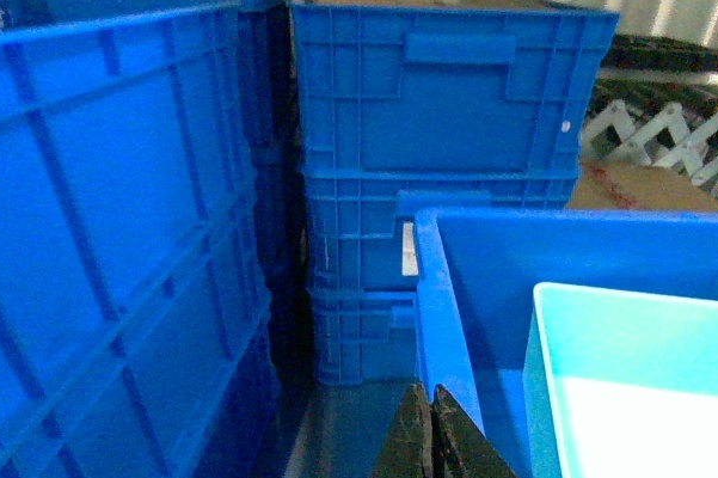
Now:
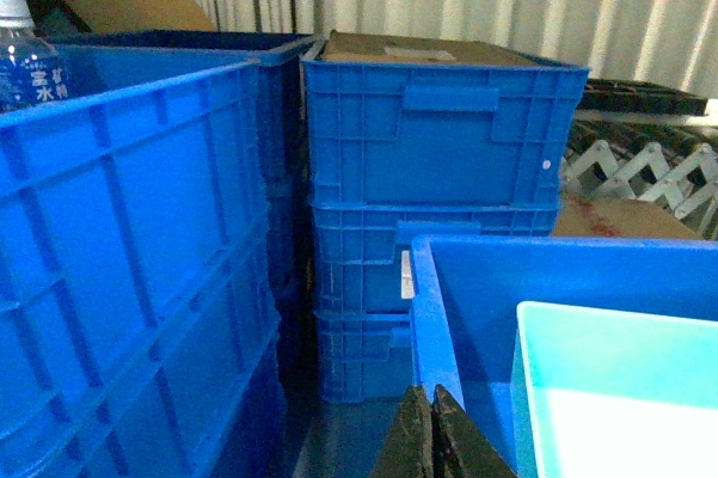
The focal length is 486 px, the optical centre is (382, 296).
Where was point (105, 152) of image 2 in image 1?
[32, 107]
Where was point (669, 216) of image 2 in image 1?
[688, 185]
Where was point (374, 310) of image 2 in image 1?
[373, 287]
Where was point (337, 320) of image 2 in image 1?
[333, 299]
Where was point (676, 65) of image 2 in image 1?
[698, 16]
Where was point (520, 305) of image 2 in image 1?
[537, 287]
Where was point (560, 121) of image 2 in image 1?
[583, 76]
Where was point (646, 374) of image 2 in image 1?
[674, 362]
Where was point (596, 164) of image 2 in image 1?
[611, 127]
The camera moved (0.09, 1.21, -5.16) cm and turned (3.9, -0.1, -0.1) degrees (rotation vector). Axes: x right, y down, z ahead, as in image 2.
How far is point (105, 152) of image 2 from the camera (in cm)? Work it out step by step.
In image 1: (32, 107)
Lens distortion: small
Corrected for the turn = (32, 107) rotated by (-3.9, 0.1, 0.1) degrees = (42, 144)
Shift in x = 42 − 105 = -63 px
Pixels from centre = 42 − 382 = -340 px
Depth = (focal length × move right − pixels from centre × move ahead) / shift = (486 × 0.09 − (-340) × (-5.16)) / (-63) = (43.74 − 1754.4) / (-63) = -1710.66 / (-63) = 27.2 cm
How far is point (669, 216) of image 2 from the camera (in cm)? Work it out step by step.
In image 1: (688, 185)
Lens distortion: small
Corrected for the turn = (688, 185) rotated by (-3.9, 0.1, 0.1) degrees = (685, 220)
Shift in x = 685 − 669 = 16 px
Pixels from centre = 685 − 382 = 303 px
Depth = (focal length × move right − pixels from centre × move ahead) / shift = (486 × 0.09 − 303 × (-5.16)) / 16 = (43.74 − (-1563.48)) / 16 = 1607.22 / 16 = 100.5 cm
